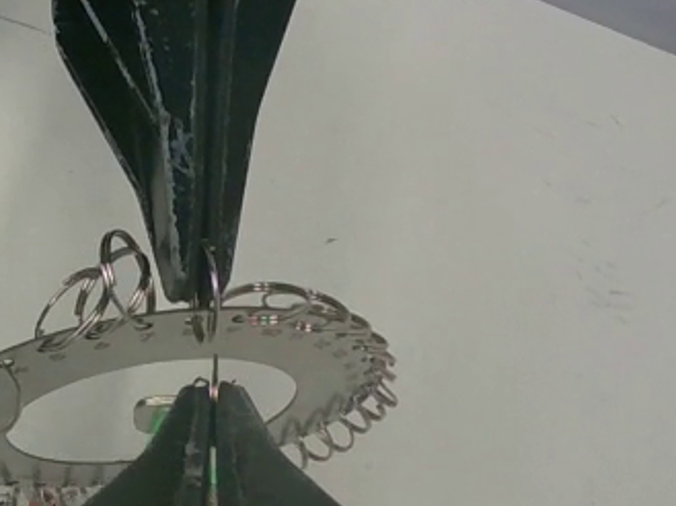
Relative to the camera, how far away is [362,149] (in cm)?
52.8

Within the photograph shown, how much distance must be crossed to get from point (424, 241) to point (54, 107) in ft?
0.77

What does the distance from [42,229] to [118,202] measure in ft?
0.15

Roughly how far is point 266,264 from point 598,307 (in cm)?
22.9

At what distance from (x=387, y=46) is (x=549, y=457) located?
301 mm

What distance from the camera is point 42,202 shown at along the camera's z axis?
410 millimetres

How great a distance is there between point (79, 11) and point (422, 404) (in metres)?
0.32

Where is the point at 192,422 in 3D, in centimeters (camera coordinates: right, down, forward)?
(-2.2, 2.6, 12.0)

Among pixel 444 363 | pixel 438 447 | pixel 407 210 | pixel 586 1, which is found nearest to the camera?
pixel 438 447

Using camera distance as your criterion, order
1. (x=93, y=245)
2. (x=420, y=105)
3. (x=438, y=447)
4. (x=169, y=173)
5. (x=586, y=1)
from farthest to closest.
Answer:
1. (x=586, y=1)
2. (x=420, y=105)
3. (x=438, y=447)
4. (x=93, y=245)
5. (x=169, y=173)

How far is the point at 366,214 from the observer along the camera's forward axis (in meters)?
0.50

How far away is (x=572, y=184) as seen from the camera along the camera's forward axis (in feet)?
1.95

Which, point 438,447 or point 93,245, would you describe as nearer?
point 93,245

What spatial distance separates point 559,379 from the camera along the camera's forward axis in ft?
1.64

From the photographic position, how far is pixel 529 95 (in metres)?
0.63

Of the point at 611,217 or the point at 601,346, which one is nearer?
the point at 601,346

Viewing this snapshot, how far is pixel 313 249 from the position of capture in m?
0.47

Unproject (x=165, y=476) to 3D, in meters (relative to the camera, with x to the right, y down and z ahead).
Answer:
(-0.021, 0.028, 0.097)

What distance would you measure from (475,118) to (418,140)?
5.8 cm

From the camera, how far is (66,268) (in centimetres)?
39.8

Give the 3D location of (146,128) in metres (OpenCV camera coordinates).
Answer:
(-0.043, -0.028, 0.177)

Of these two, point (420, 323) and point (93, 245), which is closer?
point (93, 245)

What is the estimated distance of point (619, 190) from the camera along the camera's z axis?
0.61m
